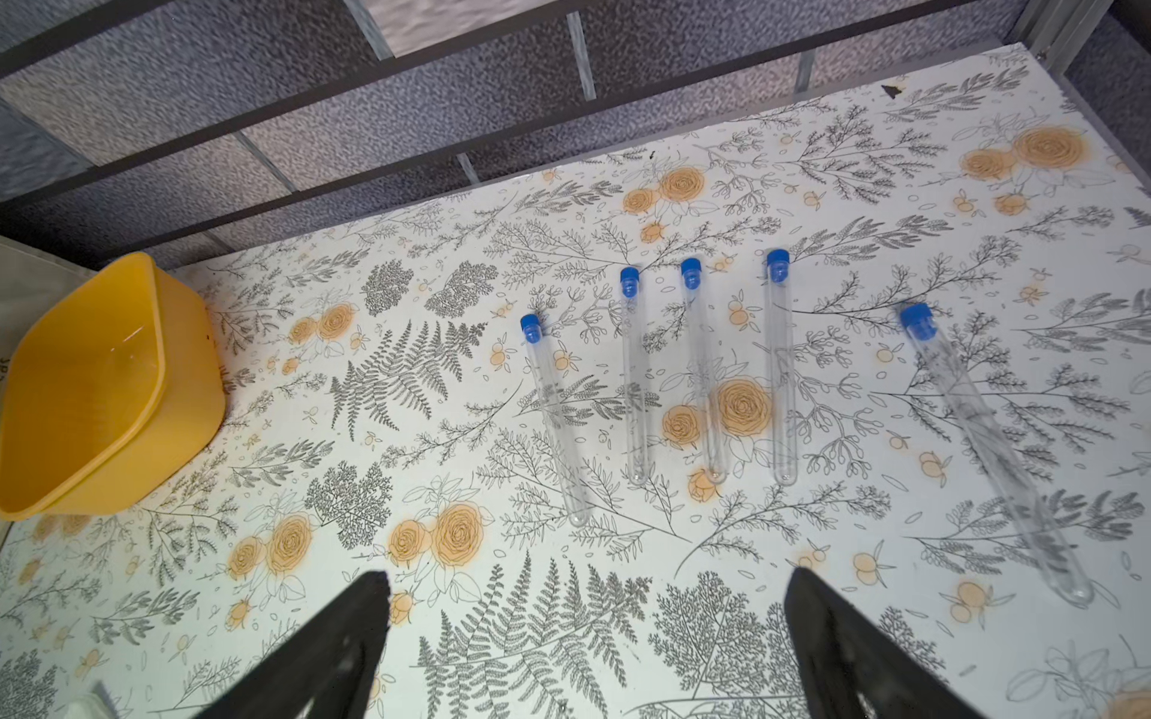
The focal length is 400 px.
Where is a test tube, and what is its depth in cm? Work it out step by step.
Pixel: (573, 490)
Edge pixels: (529, 314), (581, 525)
Size in pixels = sqrt((581 - 529)^2 + (525 - 314)^2) = 217 px
True size ≈ 15.7 cm
Distance = focal length * true size / size in pixels = 400 * 15.7 / 217 = 28.9 cm
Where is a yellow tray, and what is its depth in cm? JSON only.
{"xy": [114, 398], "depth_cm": 44.1}
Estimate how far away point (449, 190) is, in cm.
48.0
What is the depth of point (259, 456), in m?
0.359
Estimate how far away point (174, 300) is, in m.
0.394
